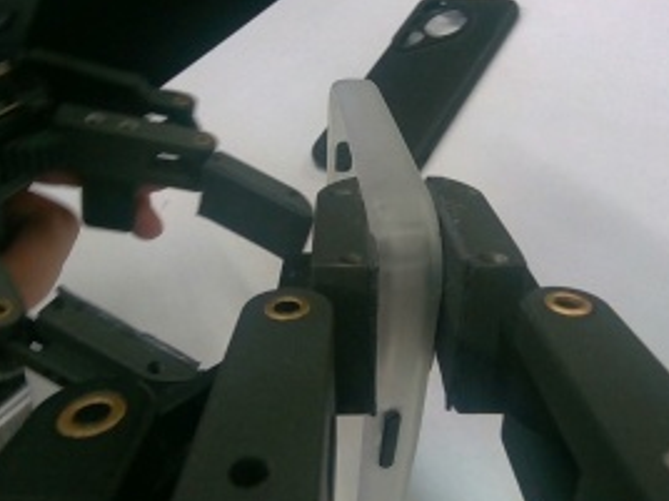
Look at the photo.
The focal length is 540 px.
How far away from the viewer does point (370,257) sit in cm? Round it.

The estimated depth of point (370,257) from the camera is 8 cm.

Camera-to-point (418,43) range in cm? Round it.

The camera is separated from point (418,43) by 37 cm.

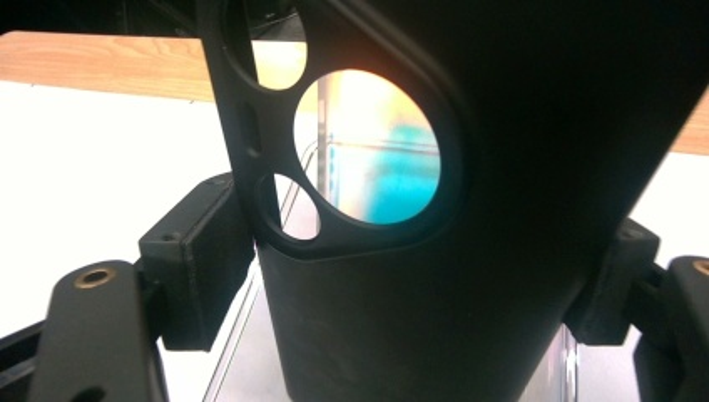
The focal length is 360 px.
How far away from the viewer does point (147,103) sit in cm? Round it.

The estimated depth of point (147,103) from the camera is 31 cm.

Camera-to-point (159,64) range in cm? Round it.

The camera is separated from point (159,64) by 37 cm.

